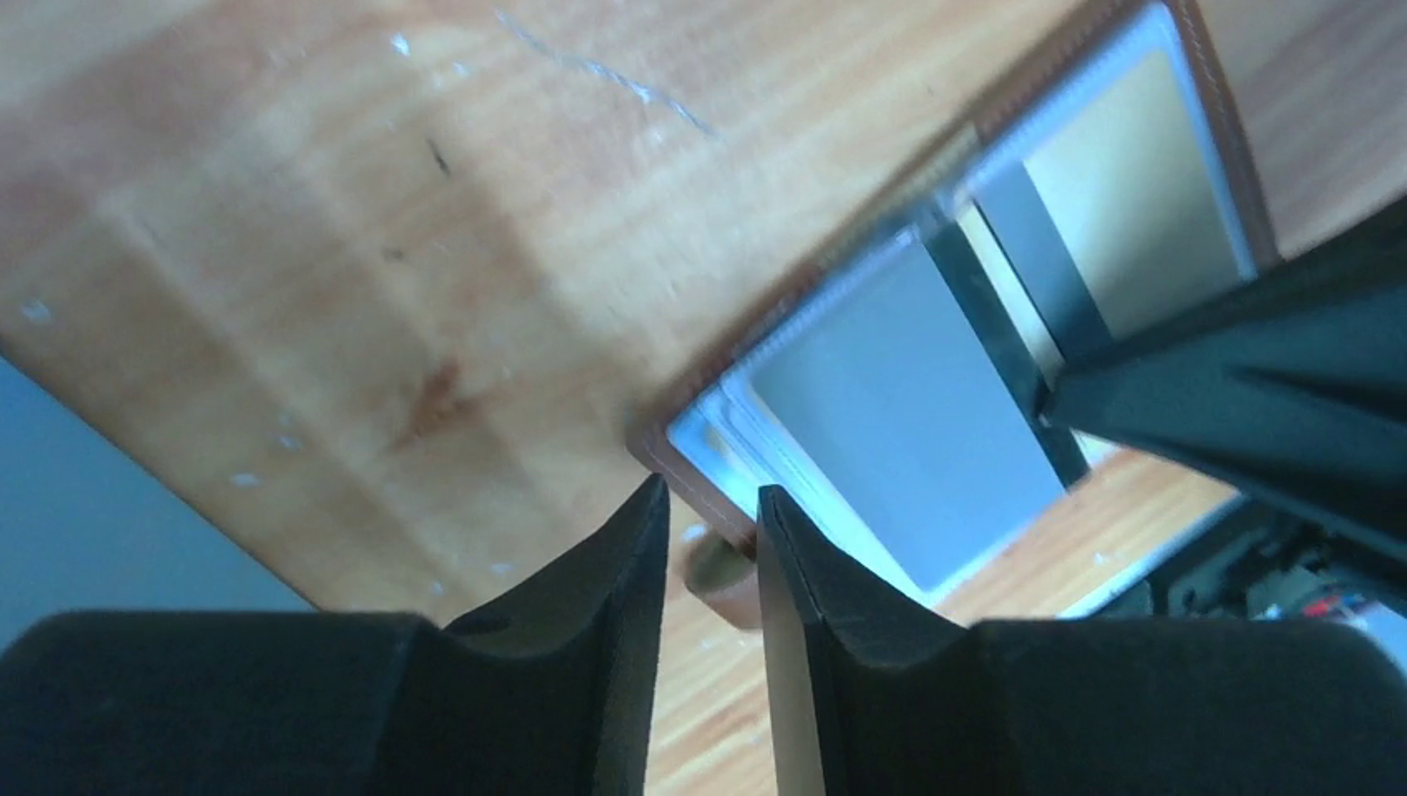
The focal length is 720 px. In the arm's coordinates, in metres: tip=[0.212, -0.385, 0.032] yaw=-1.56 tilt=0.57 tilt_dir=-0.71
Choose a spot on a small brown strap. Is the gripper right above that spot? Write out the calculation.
Small brown strap: at (725, 572)
Where the gripper would land: (683, 454)
Error right in the image ~ 0.013 m
Error up in the image ~ -0.038 m
Image right, in the arm's axes = (cos(yaw), sin(yaw)) = (cos(-1.56), sin(-1.56)) = (0.011, -1.000)
Image up, in the arm's axes = (-sin(yaw), cos(yaw)) = (1.000, 0.011)
Move = error right * image right + error up * image up = 0.013 * (0.011, -1.000) + (-0.038) * (1.000, 0.011) = (-0.038, -0.013) m
Goal = tip + move = (0.212, -0.385) + (-0.038, -0.013) = (0.174, -0.398) m
Length of the move = sqrt((-0.038)**2 + (-0.013)**2) = 0.040 m
Lined up (within 0.02 m)? 0.040 >= 0.02, so no
